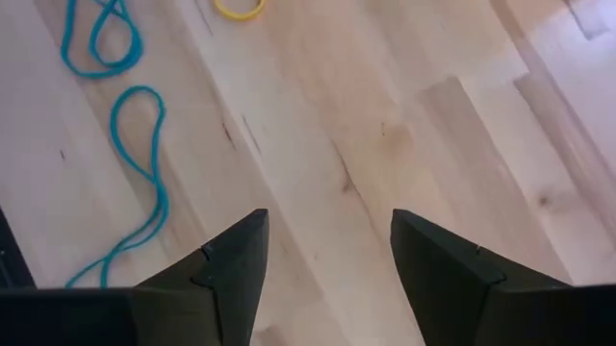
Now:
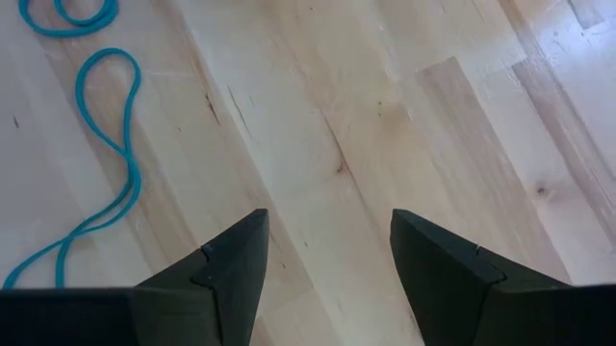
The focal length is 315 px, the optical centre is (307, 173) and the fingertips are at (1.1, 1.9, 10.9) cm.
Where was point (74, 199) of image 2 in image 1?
[113, 221]
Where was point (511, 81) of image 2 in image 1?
[513, 96]
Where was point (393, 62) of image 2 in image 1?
[394, 84]
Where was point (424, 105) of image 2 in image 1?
[426, 123]
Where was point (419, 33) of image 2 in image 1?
[420, 54]
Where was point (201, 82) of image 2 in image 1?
[218, 111]
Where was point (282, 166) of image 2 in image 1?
[293, 186]
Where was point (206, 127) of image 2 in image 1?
[223, 153]
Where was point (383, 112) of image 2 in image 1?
[386, 132]
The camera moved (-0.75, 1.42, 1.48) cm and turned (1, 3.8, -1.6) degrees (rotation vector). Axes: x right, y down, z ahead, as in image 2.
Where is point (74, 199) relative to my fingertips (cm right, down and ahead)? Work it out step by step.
In image 1: (113, 221)
Lens distortion: small
With the camera's turn undone = (113, 221) rotated by (-1, -3.8, 1.6) degrees = (81, 223)
Shift in y = 223 − 199 = 24 px
Pixels from centre = 223 − 173 = 50 px
Depth = (focal length × move down − pixels from centre × move ahead) ÷ shift = (315 × 1.42 − 50 × 1.48) ÷ 24 = (447.3 − 74) ÷ 24 = 373.3 ÷ 24 = 15.6 cm
Right of the camera = (x − centre x) × depth ÷ focal length = (74 − 307) × 15.6 ÷ 315 = -11.5 cm
Down from the camera = (y − centre y) × depth ÷ focal length = (199 − 173) × 15.6 ÷ 315 = 1.3 cm
From the fingertips = (right, down, depth) − fingertips = (-11.5, 1.3, 15.6) − (1.1, 1.9, 10.9) = (-12.6, -0.6, 4.7) cm
Would the fingertips close on that exact spot? no
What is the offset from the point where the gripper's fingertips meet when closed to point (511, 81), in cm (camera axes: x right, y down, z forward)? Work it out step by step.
In image 1: (513, 96)
Lens distortion: small
With the camera's turn undone = (513, 96) rotated by (-1, -3.8, 1.6) degrees = (486, 110)
Shift in y = 110 − 81 = 29 px
Pixels from centre = 110 − 173 = -63 px
Depth = (focal length × move down − pixels from centre × move ahead) ÷ shift = (315 × 1.42 − (-63) × 1.48) ÷ 29 = (447.3 − (-93.24)) ÷ 29 = 540.54 ÷ 29 = 18.6 cm
Right of the camera ≈ 12.2 cm
Down from the camera ≈ -5.5 cm
From the fingertips = (right, down, depth) − fingertips = (12.2, -5.5, 18.6) − (1.1, 1.9, 10.9) = (11.1, -7.4, 7.7) cm
Would the fingertips close on that exact spot? no
